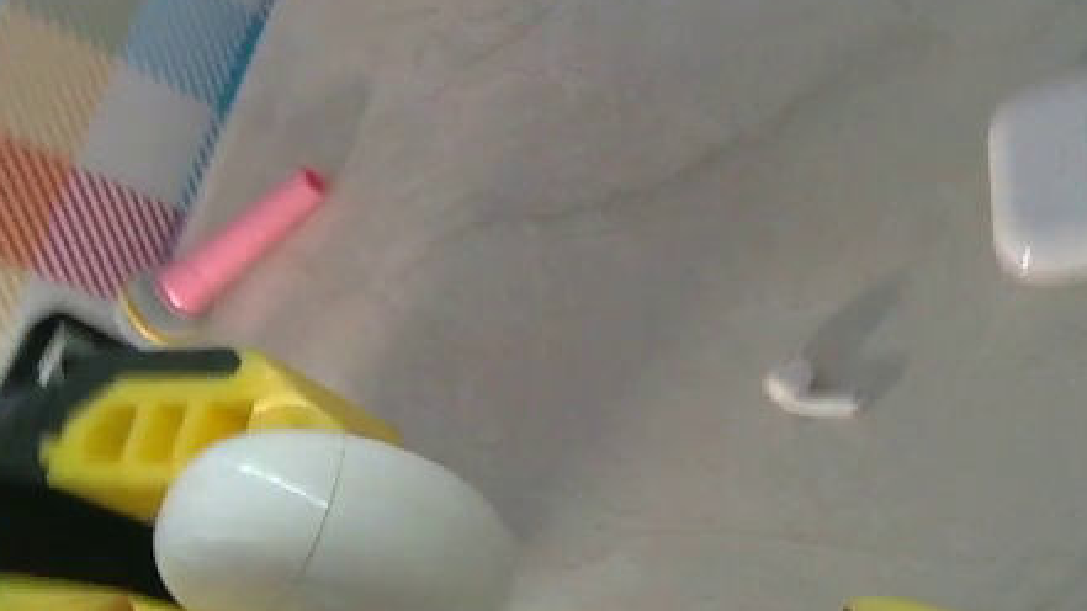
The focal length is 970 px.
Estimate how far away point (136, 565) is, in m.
0.19
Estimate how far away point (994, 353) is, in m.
0.28
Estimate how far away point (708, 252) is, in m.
0.37
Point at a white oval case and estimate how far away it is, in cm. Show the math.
Location: (338, 548)
Opposite edges: (167, 495), (510, 588)
Apparent size = √((510 − 167)² + (588 − 495)²) = 355 px
Physical size ≈ 4.6 cm
Distance from the camera = focal length × physical size / apparent size = 970 × 4.6 / 355 = 12.6 cm
